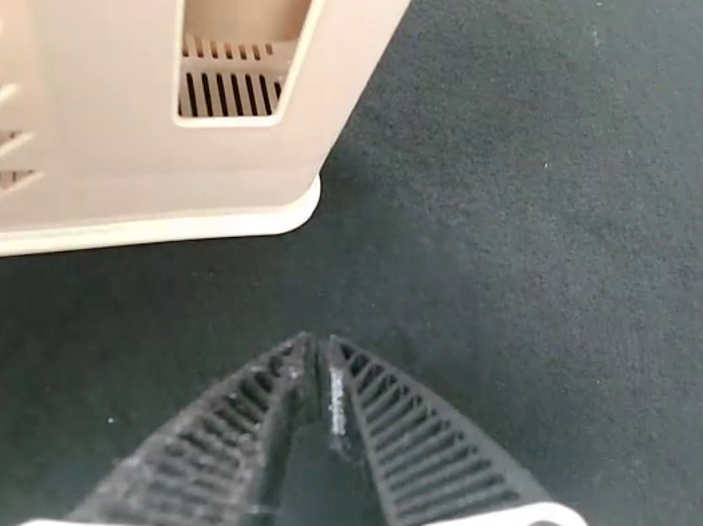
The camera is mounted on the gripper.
### Need depth of pixel (603, 487) from the camera. Answer in centimeters. Round it. Say it as you would aloud.
Eighteen centimetres.

### Need depth of pixel (275, 336) from the camera. Answer in centimeters. Round it. Say it as you would aloud.
Seventeen centimetres.

### Need depth of pixel (643, 327) from the camera. Answer in centimeters. Round it. Say it as you would aloud.
Twenty centimetres.

### Need depth of pixel (380, 398) from the camera. Answer in centimeters. Round it. Say it as you would aloud.
Eleven centimetres.

### Need depth of pixel (0, 145) from the camera. Answer in centimeters. Round it. Say it as you would aloud.
Twelve centimetres.

### Need depth of pixel (481, 423) from the camera. Answer in centimeters. Round it. Say it as you would aloud.
Eighteen centimetres.

